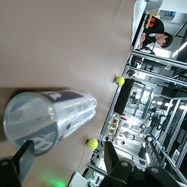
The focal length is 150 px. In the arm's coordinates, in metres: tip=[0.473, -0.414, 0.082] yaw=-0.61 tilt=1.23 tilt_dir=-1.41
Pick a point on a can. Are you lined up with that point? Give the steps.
Can: pixel (50, 119)
Where the gripper would land if lowered vertically: (20, 127)
Error right in the image ≈ 0.025 m
Error up in the image ≈ 0.005 m
Image right, in the arm's axes = (cos(yaw), sin(yaw)) = (cos(-0.61), sin(-0.61)) = (0.820, -0.573)
Image up, in the arm's axes = (-sin(yaw), cos(yaw)) = (0.573, 0.820)
Move = error right × image right + error up × image up = 0.025 × (0.820, -0.573) + 0.005 × (0.573, 0.820) = (0.023, -0.010) m
New position = tip + move = (0.473, -0.414) + (0.023, -0.010) = (0.496, -0.424) m
Length of the move = √(0.023² + (-0.010)²) = 0.025 m
Lined up (within 0.02 m)? 0.025 ≥ 0.02, so no
